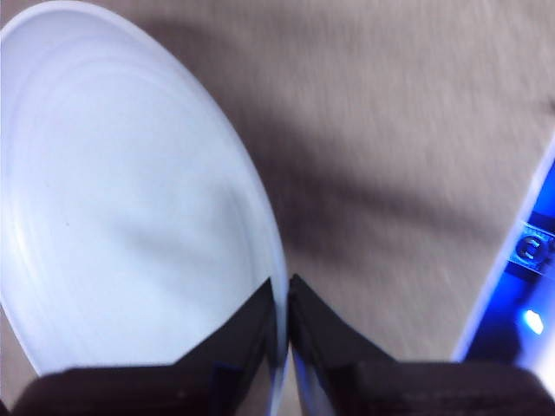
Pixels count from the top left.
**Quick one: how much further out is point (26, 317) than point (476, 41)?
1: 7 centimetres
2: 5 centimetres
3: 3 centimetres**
2

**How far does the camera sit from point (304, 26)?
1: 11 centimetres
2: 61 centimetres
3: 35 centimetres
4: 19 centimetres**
4

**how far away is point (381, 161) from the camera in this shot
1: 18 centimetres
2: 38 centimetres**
1

